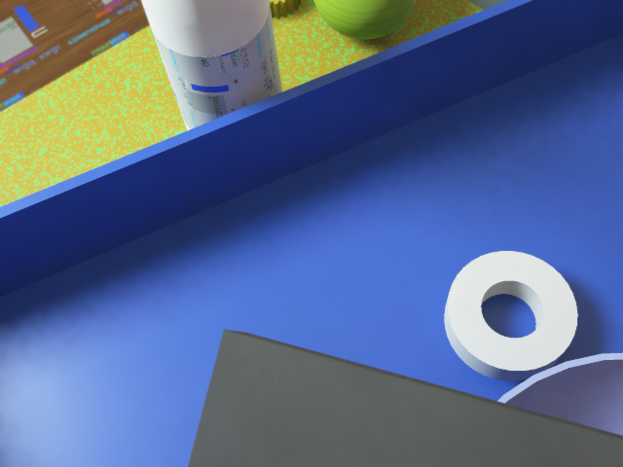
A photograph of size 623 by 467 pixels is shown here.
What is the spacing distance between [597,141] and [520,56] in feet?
0.226

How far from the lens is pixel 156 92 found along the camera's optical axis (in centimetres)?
51.2

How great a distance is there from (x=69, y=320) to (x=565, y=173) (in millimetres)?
299

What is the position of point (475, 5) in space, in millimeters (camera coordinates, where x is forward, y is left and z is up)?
(529, -110, 154)

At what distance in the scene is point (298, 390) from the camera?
0.312 metres

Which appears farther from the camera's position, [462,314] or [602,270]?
[602,270]

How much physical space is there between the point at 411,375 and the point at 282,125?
151 millimetres

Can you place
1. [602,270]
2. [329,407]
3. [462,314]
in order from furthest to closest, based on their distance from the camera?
[602,270] → [462,314] → [329,407]

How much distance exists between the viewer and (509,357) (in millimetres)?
398

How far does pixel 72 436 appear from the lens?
1.352 feet

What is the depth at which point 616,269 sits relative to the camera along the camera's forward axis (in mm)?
436

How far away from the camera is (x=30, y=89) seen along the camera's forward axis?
5.515 feet

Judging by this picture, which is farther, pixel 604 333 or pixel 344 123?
pixel 344 123

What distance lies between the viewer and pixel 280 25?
531 millimetres

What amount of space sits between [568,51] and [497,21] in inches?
3.35

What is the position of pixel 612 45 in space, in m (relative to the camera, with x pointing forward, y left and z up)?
(0.505, -0.193, 0.121)

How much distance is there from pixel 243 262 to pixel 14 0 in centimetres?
158.9

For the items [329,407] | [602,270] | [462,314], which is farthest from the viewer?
[602,270]

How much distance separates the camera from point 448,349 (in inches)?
16.60

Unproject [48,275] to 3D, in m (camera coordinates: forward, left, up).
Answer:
(0.453, 0.152, -0.024)

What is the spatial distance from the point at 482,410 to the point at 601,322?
16.5 cm

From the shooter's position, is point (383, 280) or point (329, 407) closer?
point (329, 407)

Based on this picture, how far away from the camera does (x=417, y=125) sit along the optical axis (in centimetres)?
48.6
